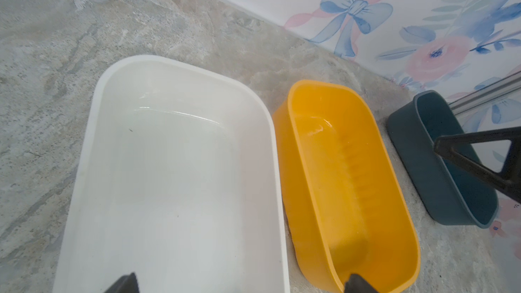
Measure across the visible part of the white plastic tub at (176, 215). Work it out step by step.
Physical span: about 16.1 cm
Opposite edges: (72, 196), (283, 226)
Span in the image = sqrt((283 - 72)^2 + (226 - 196)^2) = 213 px
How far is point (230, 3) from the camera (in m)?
0.401
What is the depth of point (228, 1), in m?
0.400
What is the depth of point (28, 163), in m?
0.198
